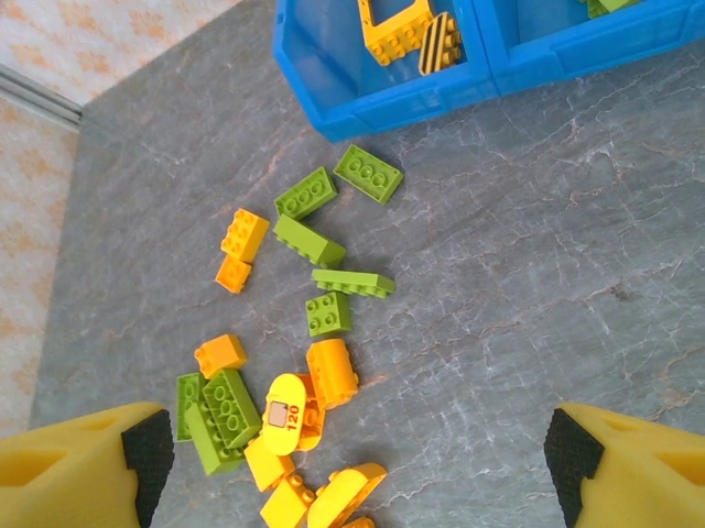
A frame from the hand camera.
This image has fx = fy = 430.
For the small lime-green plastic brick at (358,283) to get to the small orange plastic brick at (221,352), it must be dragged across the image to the left.
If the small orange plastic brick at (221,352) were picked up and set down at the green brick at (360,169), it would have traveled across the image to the right.
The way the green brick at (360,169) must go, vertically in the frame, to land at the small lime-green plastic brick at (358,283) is down.
